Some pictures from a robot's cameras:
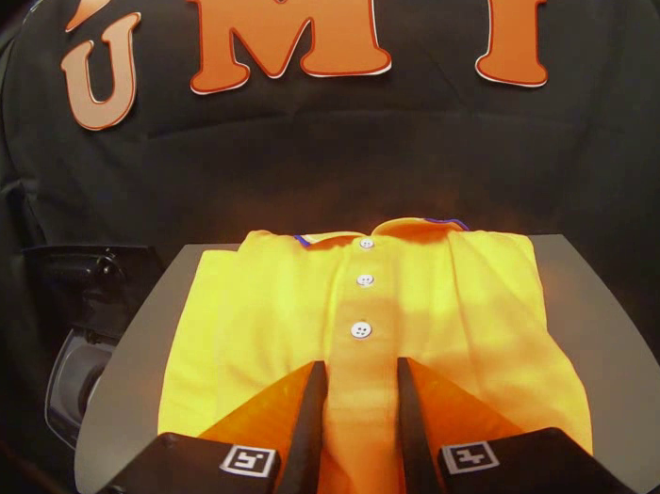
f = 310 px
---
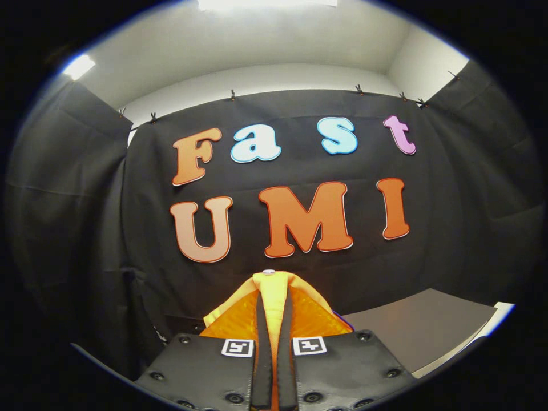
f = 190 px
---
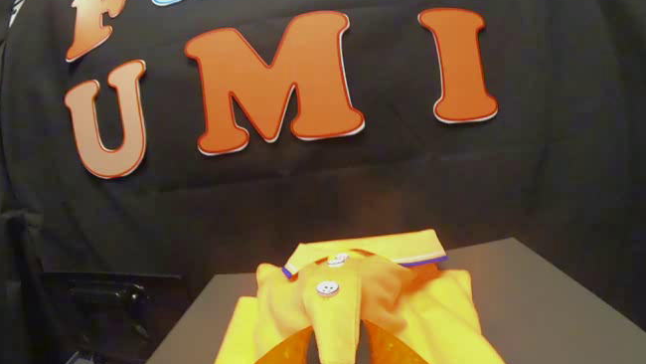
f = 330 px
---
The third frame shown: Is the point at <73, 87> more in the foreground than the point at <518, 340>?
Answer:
no
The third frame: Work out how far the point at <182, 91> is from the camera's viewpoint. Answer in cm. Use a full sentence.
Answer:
The point at <182, 91> sits 72.5 cm from the camera.
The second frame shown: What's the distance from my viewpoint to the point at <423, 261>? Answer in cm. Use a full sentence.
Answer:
The point at <423, 261> is at a depth of 71.6 cm.
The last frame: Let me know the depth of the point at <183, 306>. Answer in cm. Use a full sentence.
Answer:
Measured from the camera, the point at <183, 306> is 44.8 cm away.
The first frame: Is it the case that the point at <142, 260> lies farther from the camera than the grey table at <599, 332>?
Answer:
yes
